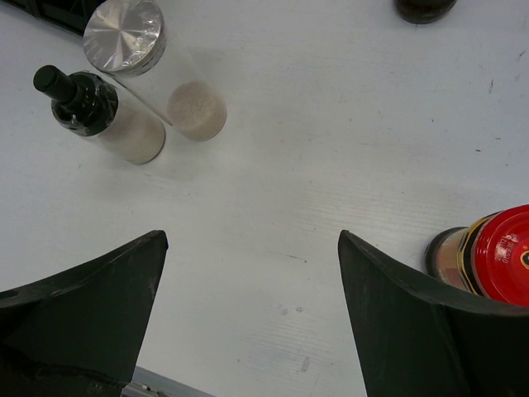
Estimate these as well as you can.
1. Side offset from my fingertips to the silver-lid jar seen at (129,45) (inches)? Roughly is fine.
left: 4
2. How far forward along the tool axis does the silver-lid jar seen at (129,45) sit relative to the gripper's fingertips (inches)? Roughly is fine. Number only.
6
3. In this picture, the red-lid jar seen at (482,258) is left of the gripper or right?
right
